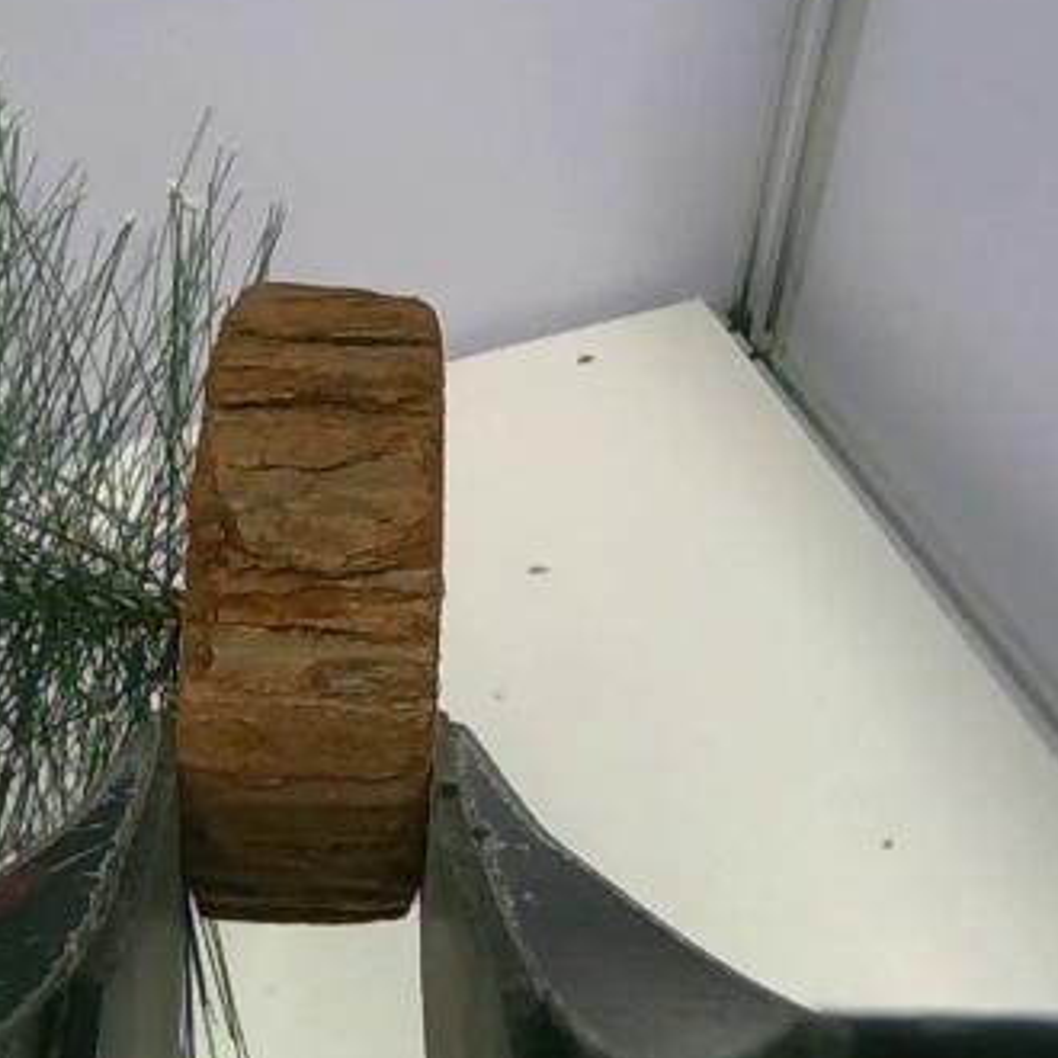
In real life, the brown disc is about 7 cm long.
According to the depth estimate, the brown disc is 12 cm from the camera.
